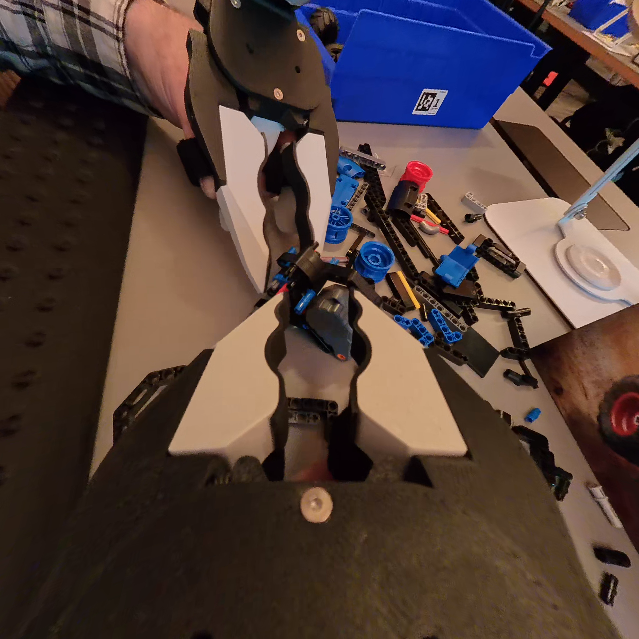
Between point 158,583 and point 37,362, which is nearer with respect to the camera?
point 158,583

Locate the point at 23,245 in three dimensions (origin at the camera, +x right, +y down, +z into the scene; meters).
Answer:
(-0.182, -0.046, 0.165)

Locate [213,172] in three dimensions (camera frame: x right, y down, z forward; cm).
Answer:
(-5.8, -8.0, 14.7)

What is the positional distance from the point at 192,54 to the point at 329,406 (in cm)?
20.5

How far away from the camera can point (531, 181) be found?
15.16 inches

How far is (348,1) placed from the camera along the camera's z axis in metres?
0.392

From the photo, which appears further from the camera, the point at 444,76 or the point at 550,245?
the point at 444,76

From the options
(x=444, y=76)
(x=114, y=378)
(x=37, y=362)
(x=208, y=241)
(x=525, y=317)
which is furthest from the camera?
(x=444, y=76)

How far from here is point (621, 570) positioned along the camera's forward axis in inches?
6.56

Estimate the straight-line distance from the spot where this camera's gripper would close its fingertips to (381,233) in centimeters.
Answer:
14.9

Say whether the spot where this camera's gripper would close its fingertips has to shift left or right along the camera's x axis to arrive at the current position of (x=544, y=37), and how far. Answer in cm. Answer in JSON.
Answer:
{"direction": "right", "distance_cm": 136.3}

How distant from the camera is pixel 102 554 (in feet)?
0.151

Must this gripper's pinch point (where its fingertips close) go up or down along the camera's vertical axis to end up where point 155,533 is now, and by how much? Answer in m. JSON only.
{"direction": "down", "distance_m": 0.051}

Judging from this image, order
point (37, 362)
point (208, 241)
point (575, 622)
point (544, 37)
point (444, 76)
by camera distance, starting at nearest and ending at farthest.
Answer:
1. point (575, 622)
2. point (37, 362)
3. point (208, 241)
4. point (444, 76)
5. point (544, 37)

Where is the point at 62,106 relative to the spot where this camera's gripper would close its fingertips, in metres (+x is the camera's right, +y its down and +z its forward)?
(-0.219, -0.166, 0.075)

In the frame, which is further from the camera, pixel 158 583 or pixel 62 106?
pixel 62 106

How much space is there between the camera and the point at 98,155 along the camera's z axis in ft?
0.699

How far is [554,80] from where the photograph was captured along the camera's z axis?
1691 millimetres

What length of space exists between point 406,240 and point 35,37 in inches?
12.84

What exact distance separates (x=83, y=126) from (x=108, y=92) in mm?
35

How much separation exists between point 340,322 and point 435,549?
114 millimetres

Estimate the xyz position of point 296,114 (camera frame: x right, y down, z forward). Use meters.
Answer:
(-0.014, -0.129, 0.169)

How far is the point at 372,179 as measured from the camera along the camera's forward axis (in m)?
0.294

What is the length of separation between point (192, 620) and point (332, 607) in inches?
0.77

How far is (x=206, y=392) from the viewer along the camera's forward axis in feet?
0.250

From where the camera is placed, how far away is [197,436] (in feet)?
0.213

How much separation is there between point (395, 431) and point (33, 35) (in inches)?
13.58
